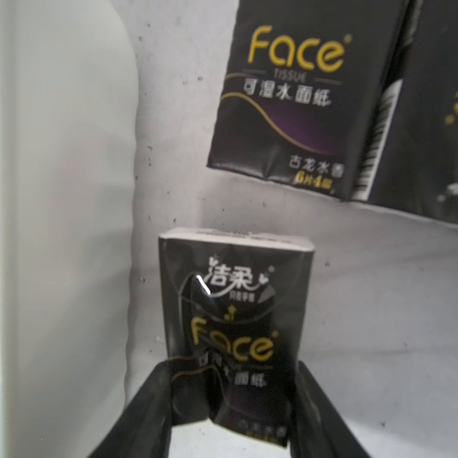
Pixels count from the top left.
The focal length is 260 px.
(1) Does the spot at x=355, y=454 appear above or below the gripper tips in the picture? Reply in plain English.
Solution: In the picture, the spot at x=355, y=454 is below the gripper tips.
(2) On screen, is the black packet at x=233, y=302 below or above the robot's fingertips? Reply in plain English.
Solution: In the image, the black packet at x=233, y=302 is above the robot's fingertips.
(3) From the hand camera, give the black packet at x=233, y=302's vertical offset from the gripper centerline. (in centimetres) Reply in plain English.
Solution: From the hand camera's perspective, the black packet at x=233, y=302 is offset from the gripper centerline by 3.6cm up.
